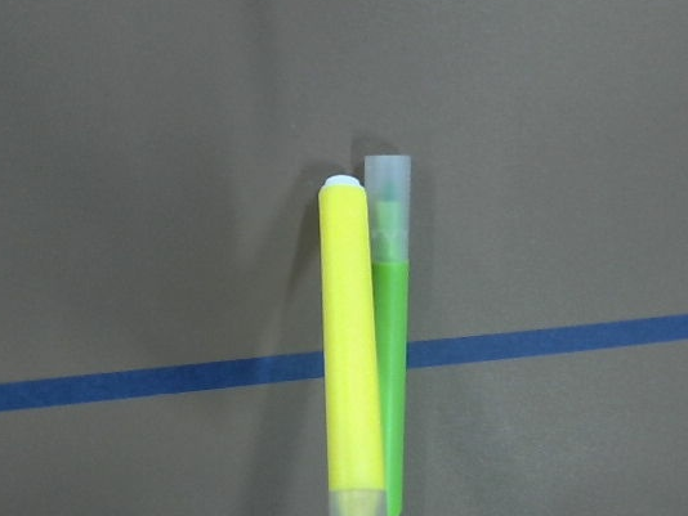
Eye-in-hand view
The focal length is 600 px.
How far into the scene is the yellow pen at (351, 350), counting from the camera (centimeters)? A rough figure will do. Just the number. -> 16
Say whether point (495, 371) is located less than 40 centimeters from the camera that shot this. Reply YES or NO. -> YES.
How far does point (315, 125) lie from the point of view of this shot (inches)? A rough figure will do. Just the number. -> 8
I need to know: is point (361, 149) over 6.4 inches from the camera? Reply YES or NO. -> YES.
